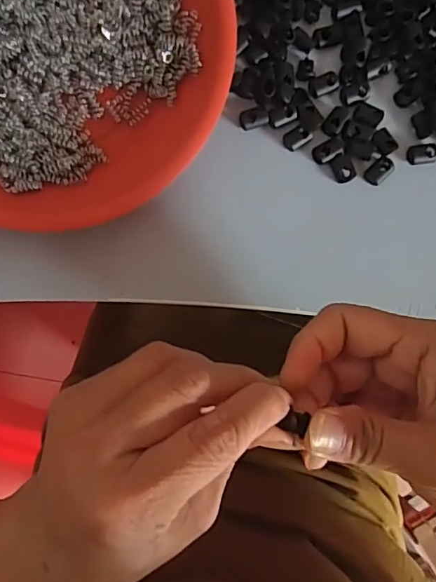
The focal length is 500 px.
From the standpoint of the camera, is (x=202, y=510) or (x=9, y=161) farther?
(x=9, y=161)

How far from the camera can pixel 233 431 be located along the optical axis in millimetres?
176

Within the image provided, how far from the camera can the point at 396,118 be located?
30.4 cm

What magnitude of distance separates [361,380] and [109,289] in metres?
0.14

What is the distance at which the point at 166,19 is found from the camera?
27.1 cm

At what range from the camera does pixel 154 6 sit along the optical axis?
0.27 meters

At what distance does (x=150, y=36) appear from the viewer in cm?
27.1

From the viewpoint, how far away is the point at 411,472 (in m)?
0.20

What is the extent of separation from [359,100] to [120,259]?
0.532ft

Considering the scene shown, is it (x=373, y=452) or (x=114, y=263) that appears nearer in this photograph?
(x=373, y=452)

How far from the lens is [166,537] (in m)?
0.19

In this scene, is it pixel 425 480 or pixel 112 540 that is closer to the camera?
pixel 112 540

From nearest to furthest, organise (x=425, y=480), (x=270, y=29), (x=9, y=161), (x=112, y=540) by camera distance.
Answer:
(x=112, y=540), (x=425, y=480), (x=9, y=161), (x=270, y=29)

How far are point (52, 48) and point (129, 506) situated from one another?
0.755 ft

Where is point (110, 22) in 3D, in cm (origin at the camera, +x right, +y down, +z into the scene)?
(-5.8, -14.3, 26.8)

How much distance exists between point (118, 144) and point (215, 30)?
3.02 inches

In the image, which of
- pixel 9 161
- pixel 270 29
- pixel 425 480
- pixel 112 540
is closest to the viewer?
pixel 112 540

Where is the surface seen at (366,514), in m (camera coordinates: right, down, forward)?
(0.114, 0.174, 0.401)

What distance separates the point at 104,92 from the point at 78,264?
0.09 m

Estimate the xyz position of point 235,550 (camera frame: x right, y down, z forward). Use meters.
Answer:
(0.010, 0.154, 0.298)

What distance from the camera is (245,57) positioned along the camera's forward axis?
0.940 ft

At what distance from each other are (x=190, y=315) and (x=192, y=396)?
0.887 ft

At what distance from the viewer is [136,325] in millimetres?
443
